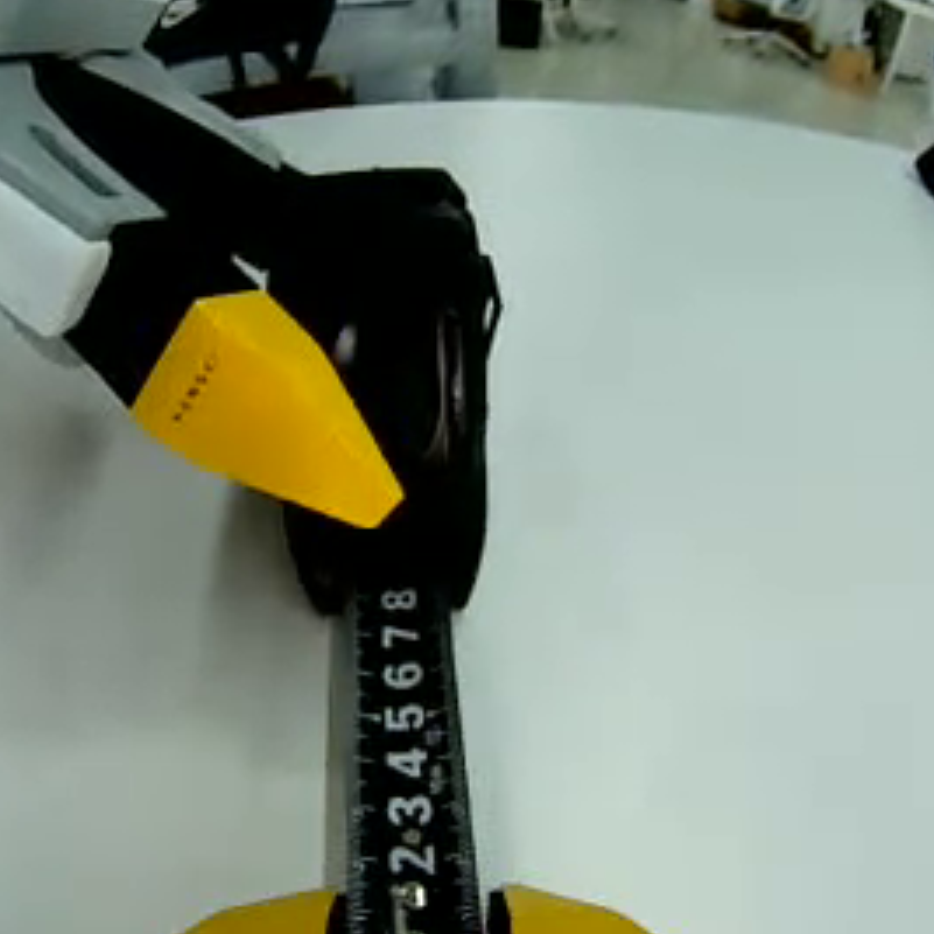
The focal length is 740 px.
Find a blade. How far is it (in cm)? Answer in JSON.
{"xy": [404, 753], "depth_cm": 12.6}
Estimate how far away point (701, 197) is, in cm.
34.5
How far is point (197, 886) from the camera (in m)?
0.138
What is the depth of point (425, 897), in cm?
11.1
